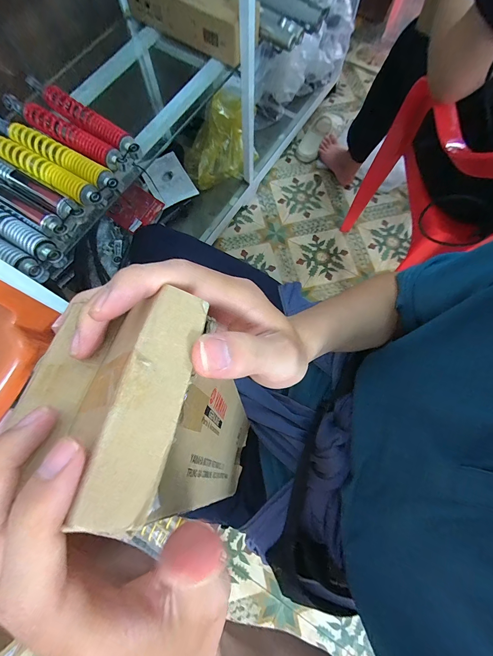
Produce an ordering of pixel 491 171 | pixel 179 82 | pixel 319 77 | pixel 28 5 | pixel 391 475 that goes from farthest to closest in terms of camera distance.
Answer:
pixel 319 77, pixel 179 82, pixel 28 5, pixel 491 171, pixel 391 475

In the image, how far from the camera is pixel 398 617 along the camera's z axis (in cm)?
24.4

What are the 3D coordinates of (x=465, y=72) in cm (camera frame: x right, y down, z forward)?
(33.5, -39.2, 45.0)

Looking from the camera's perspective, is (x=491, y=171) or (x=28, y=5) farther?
(x=28, y=5)

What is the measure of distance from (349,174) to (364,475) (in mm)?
1160

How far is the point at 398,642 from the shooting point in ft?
0.77

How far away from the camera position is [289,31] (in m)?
0.69

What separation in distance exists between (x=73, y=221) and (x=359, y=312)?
541mm

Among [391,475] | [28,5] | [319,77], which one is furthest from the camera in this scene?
[319,77]

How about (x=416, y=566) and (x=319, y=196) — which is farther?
(x=319, y=196)

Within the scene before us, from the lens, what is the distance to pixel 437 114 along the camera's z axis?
19.94 inches

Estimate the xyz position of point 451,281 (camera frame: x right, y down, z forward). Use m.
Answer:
(0.203, -0.047, 0.292)

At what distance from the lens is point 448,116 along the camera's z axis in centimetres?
49.9

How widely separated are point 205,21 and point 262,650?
99.9 centimetres

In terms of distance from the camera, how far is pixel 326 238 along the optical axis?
1.11 meters

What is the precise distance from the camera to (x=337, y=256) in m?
1.09

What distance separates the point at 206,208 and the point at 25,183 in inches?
23.07

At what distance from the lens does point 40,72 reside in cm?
69.2

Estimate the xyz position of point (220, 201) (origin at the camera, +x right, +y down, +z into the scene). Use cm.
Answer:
(-9.3, -46.2, 107.1)

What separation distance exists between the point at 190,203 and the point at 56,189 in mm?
497

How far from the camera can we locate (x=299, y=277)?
1064 mm

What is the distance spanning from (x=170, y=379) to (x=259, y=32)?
0.92 metres
